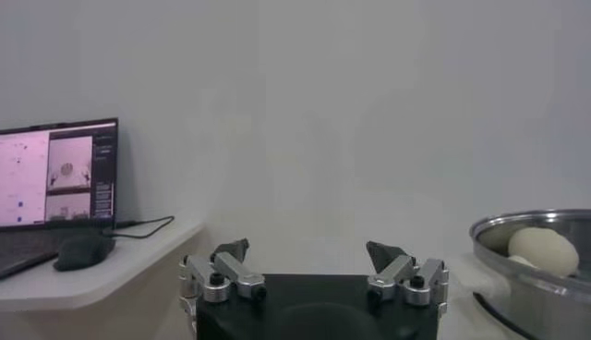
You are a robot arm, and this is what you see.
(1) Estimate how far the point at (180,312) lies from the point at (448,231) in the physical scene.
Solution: 64.2 cm
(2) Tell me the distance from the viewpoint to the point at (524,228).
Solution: 45.0 cm
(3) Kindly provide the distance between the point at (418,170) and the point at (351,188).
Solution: 14.5 cm
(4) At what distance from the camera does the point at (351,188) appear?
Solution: 65.8 cm
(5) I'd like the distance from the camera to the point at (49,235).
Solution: 62.3 cm
